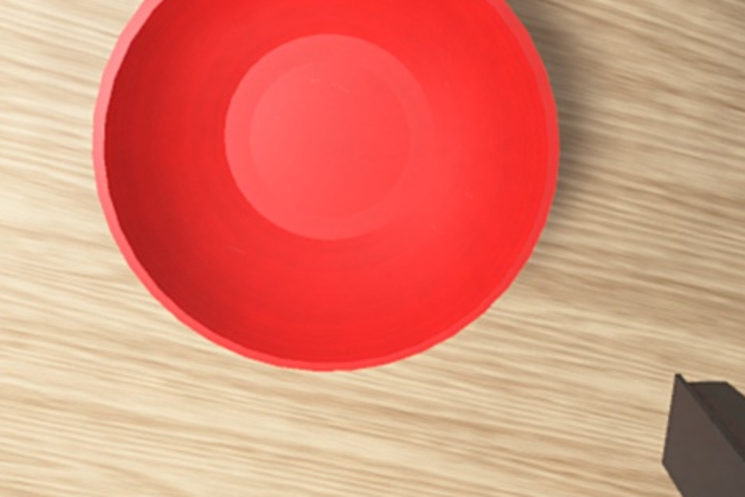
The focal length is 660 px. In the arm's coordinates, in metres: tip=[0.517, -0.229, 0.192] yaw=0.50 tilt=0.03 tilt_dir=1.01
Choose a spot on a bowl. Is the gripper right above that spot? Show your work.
Bowl: at (326, 145)
Spot straight below the gripper: (321, 145)
Gap right in the image ~ 0.001 m
Gap up in the image ~ 0.000 m
Image right, in the arm's axes = (cos(yaw), sin(yaw)) = (cos(0.50), sin(0.50)) = (0.878, 0.479)
Image up, in the arm's axes = (-sin(yaw), cos(yaw)) = (-0.479, 0.878)
Move = gap right * image right + gap up * image up = 0.001 * (0.878, 0.479) + 0.000 * (-0.479, 0.878) = (0.001, 0.000) m
Target = tip + move = (0.517, -0.229) + (0.001, 0.000) = (0.518, -0.229) m
Length of the move = sqrt(0.001**2 + 0.000**2) = 0.001 m
Lined up (within 0.02 m)? 0.001 < 0.02, so yes
